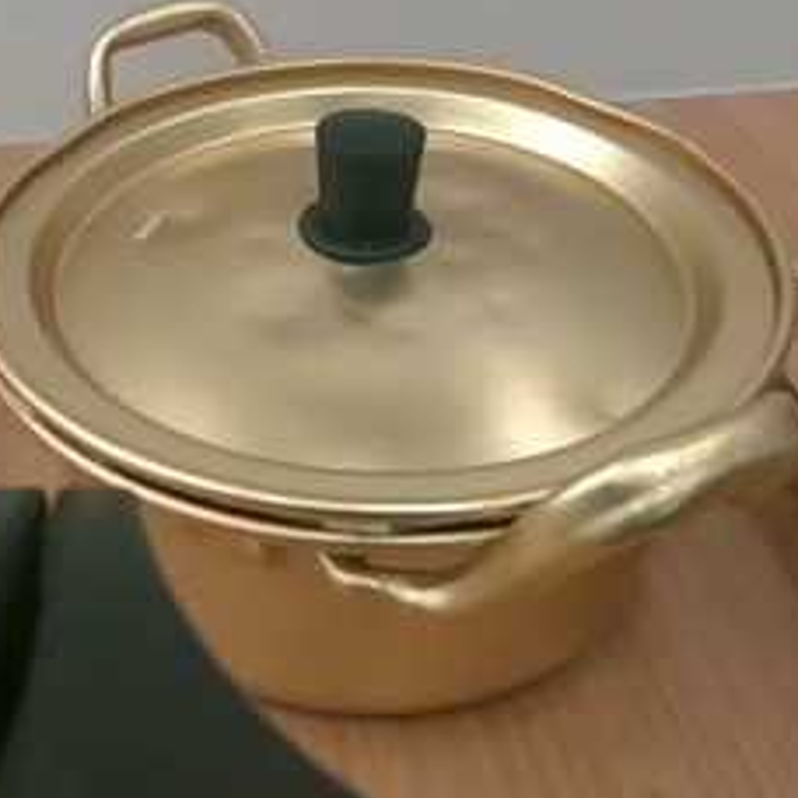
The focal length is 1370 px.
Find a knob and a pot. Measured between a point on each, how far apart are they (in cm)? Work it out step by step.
Knob: at (369, 187), depth: about 27.3 cm
Pot: at (404, 624), depth: about 24.3 cm
Offset across the image: about 7.9 cm
Depth offset = 27.3 - 24.3 = 3.0 cm
Straight-line distance = sqrt(offset across the image^2 + depth offset^2) = sqrt(7.9^2 + 3.0^2) = 8.5 cm
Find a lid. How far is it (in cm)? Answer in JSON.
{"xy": [386, 309], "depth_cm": 26.4}
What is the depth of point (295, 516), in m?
0.224
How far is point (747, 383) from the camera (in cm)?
24.3
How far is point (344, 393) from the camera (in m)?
0.248
